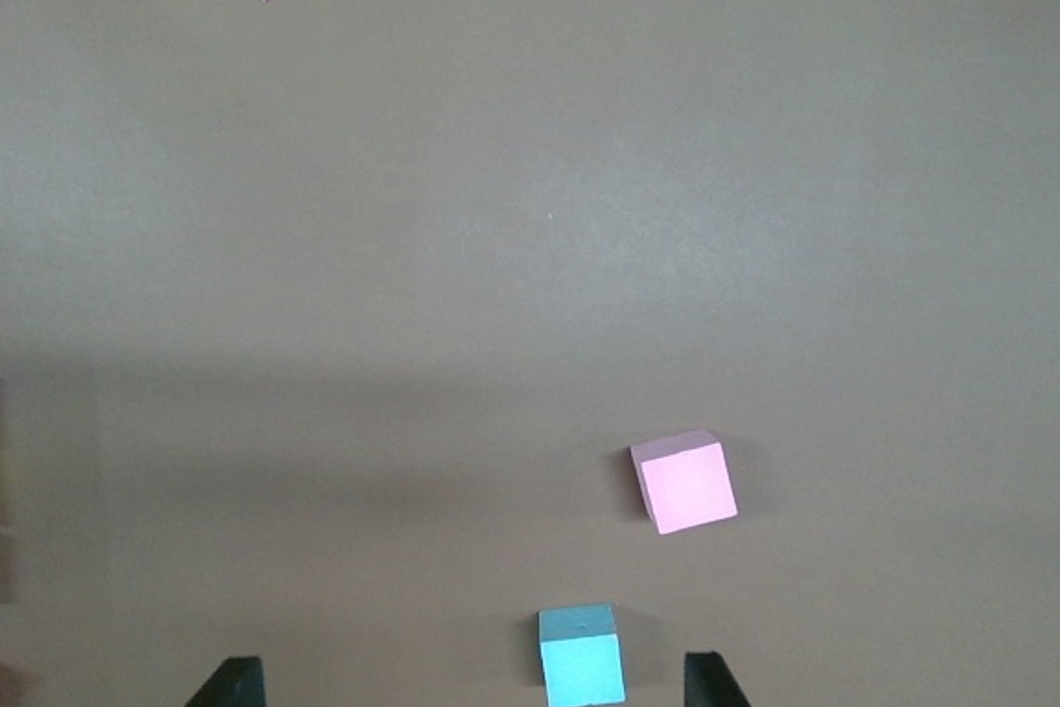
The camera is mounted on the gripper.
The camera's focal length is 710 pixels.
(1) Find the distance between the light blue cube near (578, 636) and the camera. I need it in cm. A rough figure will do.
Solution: 57 centimeters
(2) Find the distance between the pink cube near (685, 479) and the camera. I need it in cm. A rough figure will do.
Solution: 54 centimeters
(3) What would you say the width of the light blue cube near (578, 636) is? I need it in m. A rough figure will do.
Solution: 0.06 meters
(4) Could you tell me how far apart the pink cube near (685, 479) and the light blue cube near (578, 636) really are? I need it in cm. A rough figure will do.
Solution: 15 centimeters
